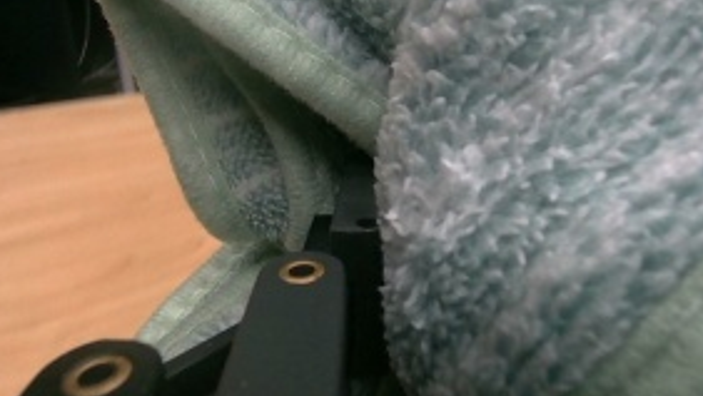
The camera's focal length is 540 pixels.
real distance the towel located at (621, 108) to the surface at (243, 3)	0.063 metres.
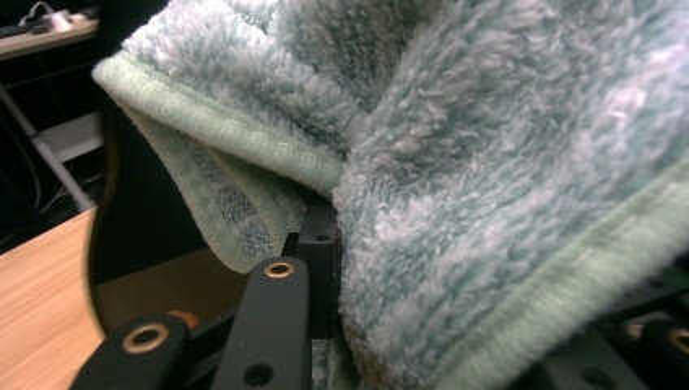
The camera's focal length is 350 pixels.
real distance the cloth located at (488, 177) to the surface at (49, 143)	1.883 metres.
